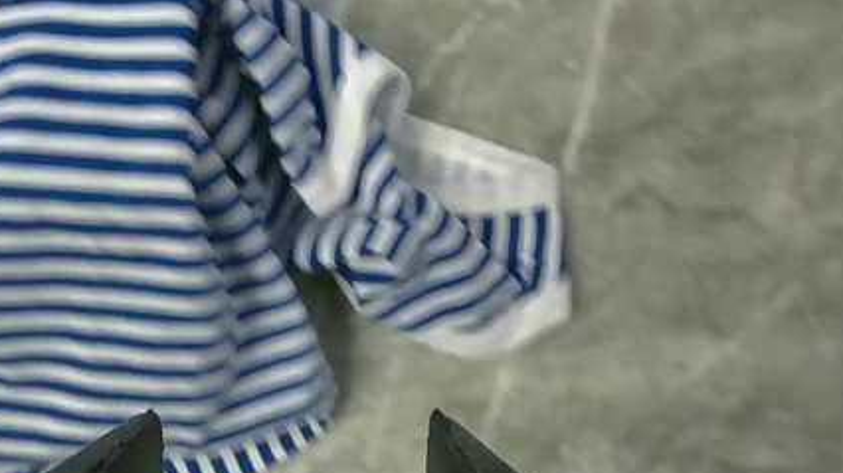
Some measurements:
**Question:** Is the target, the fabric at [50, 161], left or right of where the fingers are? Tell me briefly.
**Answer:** Hmm, left.

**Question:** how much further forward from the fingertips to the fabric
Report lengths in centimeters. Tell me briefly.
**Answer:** 10.1 cm from the fingertips.

